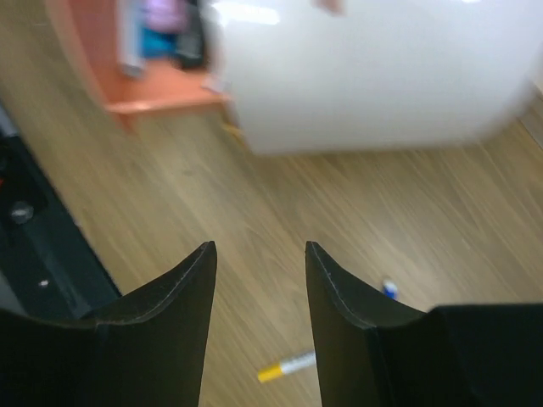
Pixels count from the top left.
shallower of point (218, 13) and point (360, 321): point (360, 321)
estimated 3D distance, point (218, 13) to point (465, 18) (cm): 11.5
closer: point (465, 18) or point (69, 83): point (465, 18)
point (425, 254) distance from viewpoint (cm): 37.0
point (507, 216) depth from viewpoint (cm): 35.7
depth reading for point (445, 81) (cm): 17.1
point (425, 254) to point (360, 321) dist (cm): 34.5
